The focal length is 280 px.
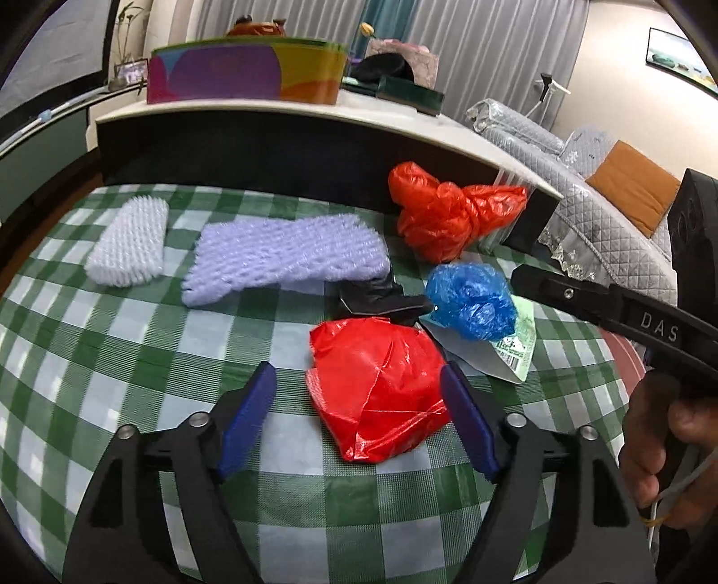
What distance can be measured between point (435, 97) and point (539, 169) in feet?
2.403

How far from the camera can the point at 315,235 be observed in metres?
0.197

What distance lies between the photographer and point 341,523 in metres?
0.096

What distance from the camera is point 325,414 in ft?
0.384

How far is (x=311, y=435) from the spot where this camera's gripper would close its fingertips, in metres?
0.045

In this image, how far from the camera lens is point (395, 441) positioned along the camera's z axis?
0.118m

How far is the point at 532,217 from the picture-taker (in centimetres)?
28.6

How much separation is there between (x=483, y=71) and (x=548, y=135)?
709mm

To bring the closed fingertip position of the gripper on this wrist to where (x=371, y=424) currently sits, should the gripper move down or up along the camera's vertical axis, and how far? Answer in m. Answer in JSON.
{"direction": "down", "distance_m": 0.026}

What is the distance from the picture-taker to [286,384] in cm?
14.3

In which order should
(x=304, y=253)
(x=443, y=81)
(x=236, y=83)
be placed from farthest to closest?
1. (x=443, y=81)
2. (x=236, y=83)
3. (x=304, y=253)

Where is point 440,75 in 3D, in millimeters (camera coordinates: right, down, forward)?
(596, -1585, 1491)

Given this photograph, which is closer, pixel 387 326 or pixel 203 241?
pixel 387 326

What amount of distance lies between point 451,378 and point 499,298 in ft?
0.303

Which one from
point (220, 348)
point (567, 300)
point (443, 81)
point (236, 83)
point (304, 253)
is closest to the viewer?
point (567, 300)

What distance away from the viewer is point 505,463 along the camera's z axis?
0.059m

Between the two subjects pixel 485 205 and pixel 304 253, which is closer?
pixel 304 253

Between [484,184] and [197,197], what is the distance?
11.87 inches

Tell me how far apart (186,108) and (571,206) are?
1057 millimetres

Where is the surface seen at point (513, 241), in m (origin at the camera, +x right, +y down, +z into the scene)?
(0.199, -0.066, 0.313)

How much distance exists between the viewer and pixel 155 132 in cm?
19.6

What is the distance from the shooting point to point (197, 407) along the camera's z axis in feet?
0.388

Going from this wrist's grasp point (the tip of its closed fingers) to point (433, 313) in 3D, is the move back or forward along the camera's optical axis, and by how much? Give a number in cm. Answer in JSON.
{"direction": "forward", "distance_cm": 4.9}

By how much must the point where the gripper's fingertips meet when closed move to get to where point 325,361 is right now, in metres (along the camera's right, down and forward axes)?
(-0.016, -0.001, 0.002)

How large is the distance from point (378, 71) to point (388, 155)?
463 millimetres

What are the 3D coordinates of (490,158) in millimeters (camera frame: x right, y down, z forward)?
(143, -145, 250)

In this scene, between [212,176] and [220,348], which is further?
[212,176]
